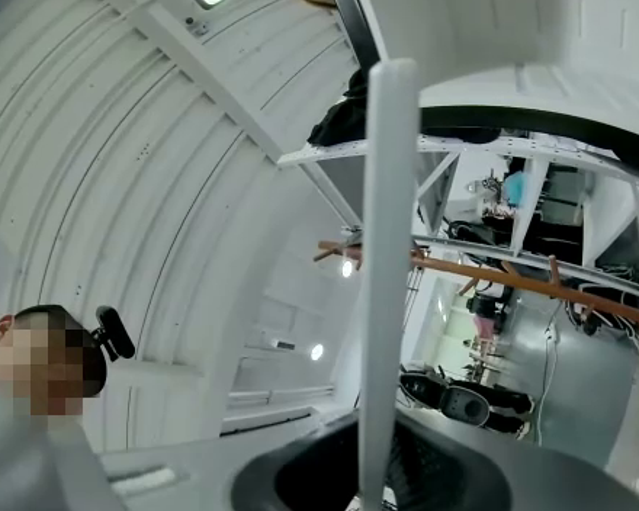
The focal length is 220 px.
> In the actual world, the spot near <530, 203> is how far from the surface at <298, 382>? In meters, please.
5.93
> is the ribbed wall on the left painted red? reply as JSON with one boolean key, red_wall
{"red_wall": false}
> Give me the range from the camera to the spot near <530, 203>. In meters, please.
0.55
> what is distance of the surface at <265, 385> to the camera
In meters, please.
4.50
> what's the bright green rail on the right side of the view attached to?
The long rail on the right is brown, not bright green.
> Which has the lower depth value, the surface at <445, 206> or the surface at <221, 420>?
surface at <445, 206>
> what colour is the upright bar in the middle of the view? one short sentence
The upright bar is white or pale grey.
